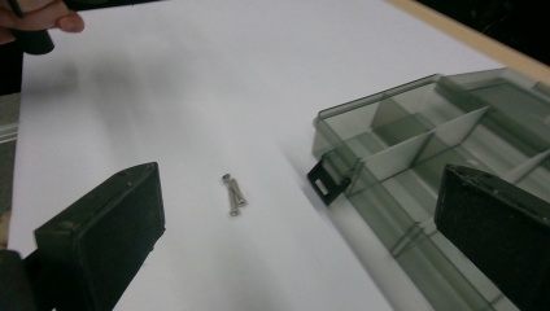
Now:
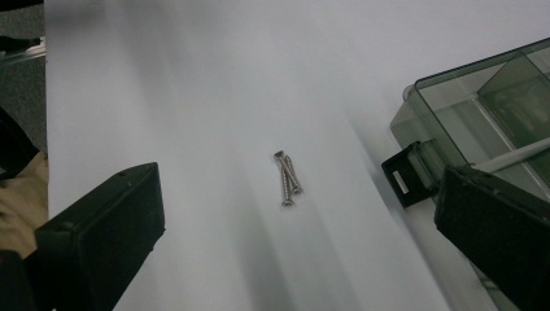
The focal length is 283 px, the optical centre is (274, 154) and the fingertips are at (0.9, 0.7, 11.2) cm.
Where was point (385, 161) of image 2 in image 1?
[308, 173]
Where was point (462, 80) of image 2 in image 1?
[354, 114]
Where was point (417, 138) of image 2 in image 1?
[326, 150]
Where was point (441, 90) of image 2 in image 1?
[342, 121]
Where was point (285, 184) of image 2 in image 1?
[232, 199]
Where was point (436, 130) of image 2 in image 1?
[337, 141]
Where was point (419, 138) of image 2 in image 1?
[327, 149]
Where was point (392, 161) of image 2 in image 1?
[313, 172]
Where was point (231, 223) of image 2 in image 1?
[186, 233]
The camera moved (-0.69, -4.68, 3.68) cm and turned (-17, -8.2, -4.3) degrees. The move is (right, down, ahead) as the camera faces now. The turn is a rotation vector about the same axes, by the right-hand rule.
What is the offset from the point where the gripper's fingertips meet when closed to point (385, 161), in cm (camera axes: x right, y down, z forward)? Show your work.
Match in image 1: (308, 173)
Lens distortion: small
Corrected for the turn = (308, 173) rotated by (17, 8.2, 4.3) degrees = (353, 91)
Disparity in y = 91 − 161 = -70 px
Pixels from centre = 91 − 154 = -63 px
Depth = (focal length × move down − pixels from centre × move ahead) ÷ disparity = (283 × (-4.68) − (-63) × 3.68) ÷ (-70) = (-1324.44 − (-231.84)) ÷ (-70) = -1092.6 ÷ (-70) = 15.6 cm
Right of the camera = (x − centre x) × depth ÷ focal length = (385 − 274) × 15.6 ÷ 283 = 6.1 cm
Down from the camera = (y − centre y) × depth ÷ focal length = (161 − 154) × 15.6 ÷ 283 = 0.4 cm
Offset = (right, down, depth) − fingertips = (6.1, 0.4, 15.6) − (0.9, 0.7, 11.2) = (5.2, -0.3, 4.4) cm
Between the fingers? no
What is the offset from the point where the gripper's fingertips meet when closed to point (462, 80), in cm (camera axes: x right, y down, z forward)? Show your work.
Match in image 1: (354, 114)
Lens distortion: small
Corrected for the turn = (354, 114) rotated by (17, 8.2, 4.3) degrees = (417, 26)
Disparity in y = 26 − 80 = -54 px
Pixels from centre = 26 − 154 = -128 px
Depth = (focal length × move down − pixels from centre × move ahead) ÷ disparity = (283 × (-4.68) − (-128) × 3.68) ÷ (-54) = (-1324.44 − (-471.04)) ÷ (-54) = -853.4 ÷ (-54) = 15.8 cm
Right of the camera = (x − centre x) × depth ÷ focal length = (462 − 274) × 15.8 ÷ 283 = 10.5 cm
Down from the camera = (y − centre y) × depth ÷ focal length = (80 − 154) × 15.8 ÷ 283 = -4.1 cm
Offset = (right, down, depth) − fingertips = (10.5, -4.1, 15.8) − (0.9, 0.7, 11.2) = (9.6, -4.8, 4.6) cm
Between the fingers? no
